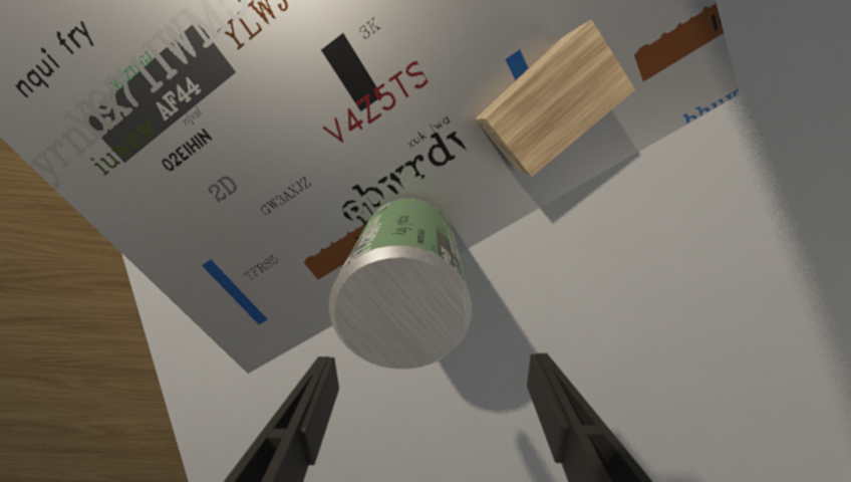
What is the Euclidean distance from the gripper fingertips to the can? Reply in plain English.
5.1 centimeters.
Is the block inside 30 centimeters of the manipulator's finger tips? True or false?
true
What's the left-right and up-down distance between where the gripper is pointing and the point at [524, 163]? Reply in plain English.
Correction is 6.0 centimeters right and 5.6 centimeters up.
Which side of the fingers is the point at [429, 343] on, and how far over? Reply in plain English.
Looks like 0.1 centimeters left.
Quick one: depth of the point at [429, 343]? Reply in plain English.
The depth is 16.6 centimeters.
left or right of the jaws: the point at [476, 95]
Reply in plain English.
Pretty sure it's right.
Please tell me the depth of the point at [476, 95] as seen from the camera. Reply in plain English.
Close to 22.5 centimeters.
